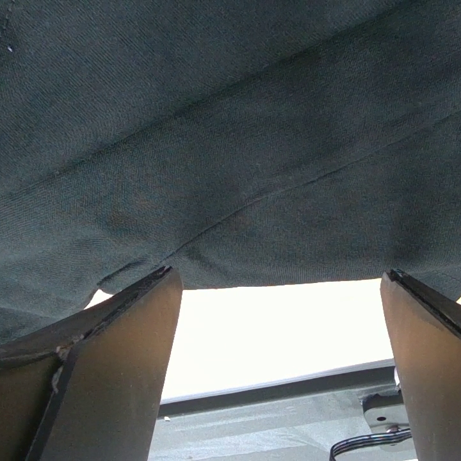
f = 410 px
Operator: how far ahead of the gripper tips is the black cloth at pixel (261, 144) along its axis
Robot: 23 millimetres
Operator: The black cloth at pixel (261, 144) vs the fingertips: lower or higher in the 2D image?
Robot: higher
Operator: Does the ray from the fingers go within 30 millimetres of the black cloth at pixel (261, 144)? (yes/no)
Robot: no
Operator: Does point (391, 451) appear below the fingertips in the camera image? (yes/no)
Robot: yes
